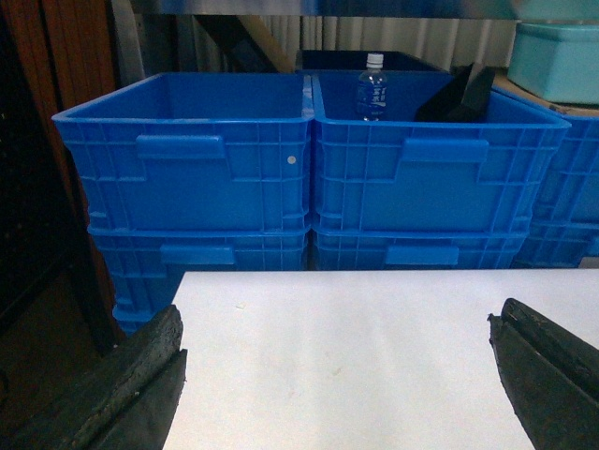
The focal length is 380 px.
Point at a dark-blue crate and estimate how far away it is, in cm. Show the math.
Position in the image: (204, 152)
Endpoints: (71, 151), (309, 152)
Span in the image = sqrt((309 - 71)^2 + (152 - 151)^2) = 238 px
Actual span: about 29.0 cm
Depth = focal length * actual span / span in the image = 380 * 29.0 / 238 = 46.3 cm
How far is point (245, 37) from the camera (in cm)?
117.0
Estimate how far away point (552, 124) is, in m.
0.46
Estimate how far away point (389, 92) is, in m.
0.81
